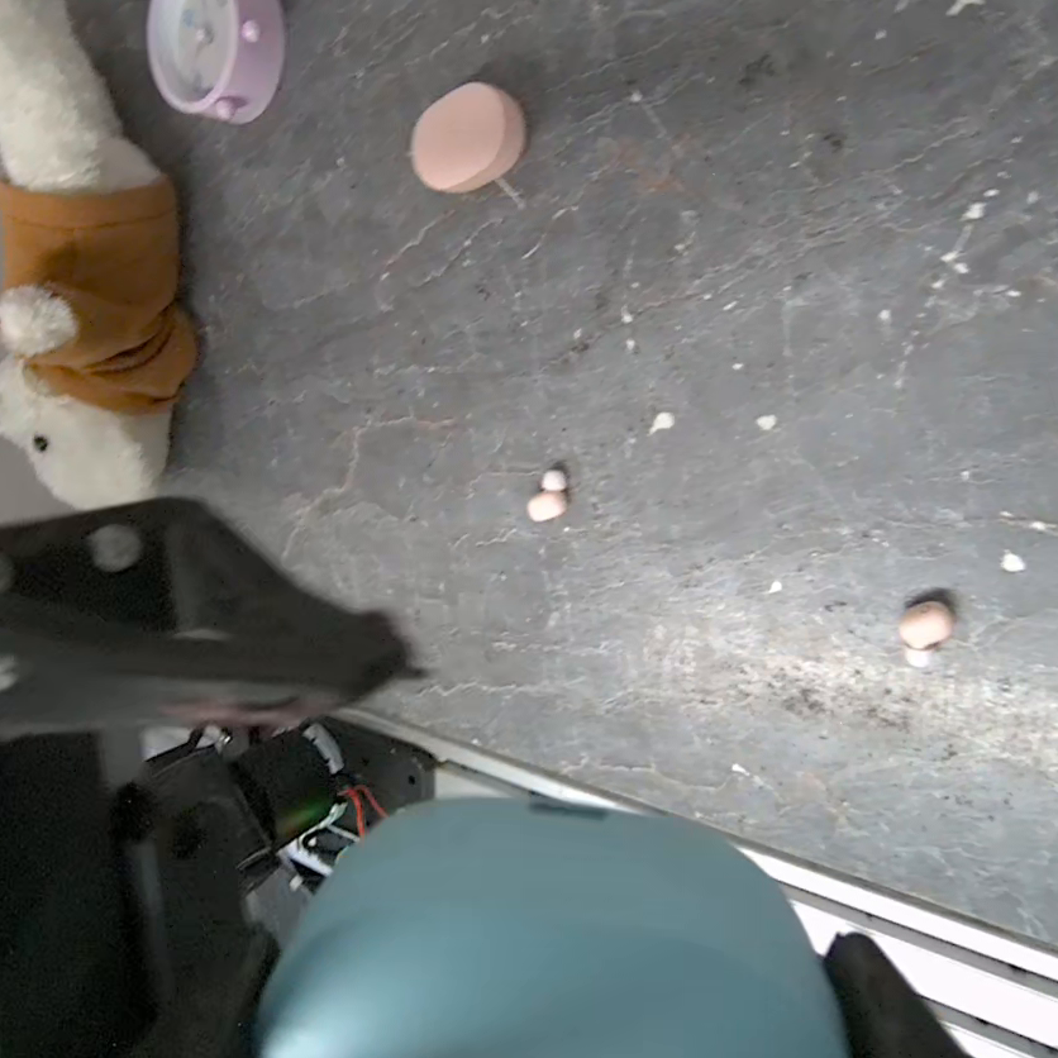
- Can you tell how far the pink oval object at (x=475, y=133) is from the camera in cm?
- It's roughly 42 centimeters from the lens.
